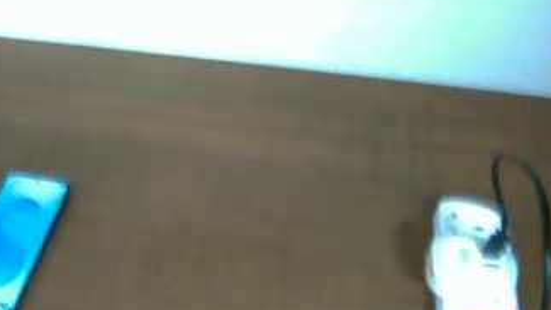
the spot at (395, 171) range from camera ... 62.7 centimeters
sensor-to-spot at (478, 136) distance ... 66.9 centimeters
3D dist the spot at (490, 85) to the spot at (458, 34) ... 9.3 centimeters
